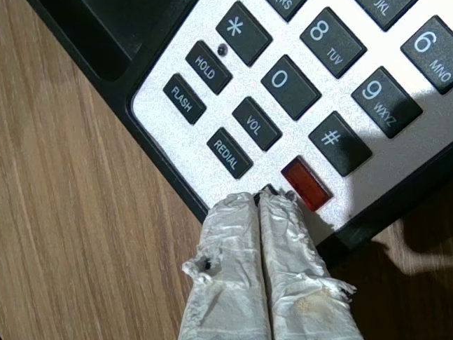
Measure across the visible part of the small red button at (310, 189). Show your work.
Actual span ~ 1.4 cm
Opposite edges: (289, 163), (323, 205)
Span in pixels = sqrt((323 - 289)**2 + (205 - 163)**2) = 54 px
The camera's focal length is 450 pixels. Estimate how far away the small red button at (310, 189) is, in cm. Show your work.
Depth = focal length * actual span / span in pixels = 450 * 1.4 / 54 = 11.7 cm
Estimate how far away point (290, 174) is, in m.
0.120
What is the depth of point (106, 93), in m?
0.146
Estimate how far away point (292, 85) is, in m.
0.113
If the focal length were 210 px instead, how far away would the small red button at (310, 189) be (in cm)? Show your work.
Depth = focal length * actual span / span in pixels = 210 * 1.4 / 54 = 5.4 cm
